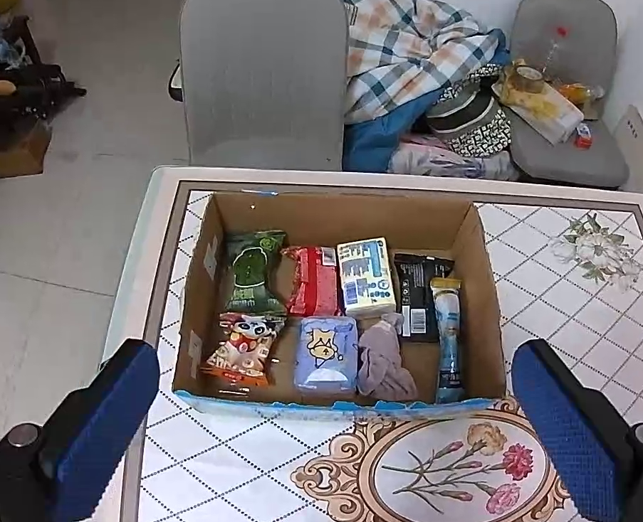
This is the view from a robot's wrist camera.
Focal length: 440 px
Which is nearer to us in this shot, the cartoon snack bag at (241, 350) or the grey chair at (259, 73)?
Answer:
the cartoon snack bag
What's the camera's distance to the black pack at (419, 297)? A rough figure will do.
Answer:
55 centimeters
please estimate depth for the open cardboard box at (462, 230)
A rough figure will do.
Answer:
56 centimeters
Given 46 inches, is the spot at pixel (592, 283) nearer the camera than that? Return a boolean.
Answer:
true
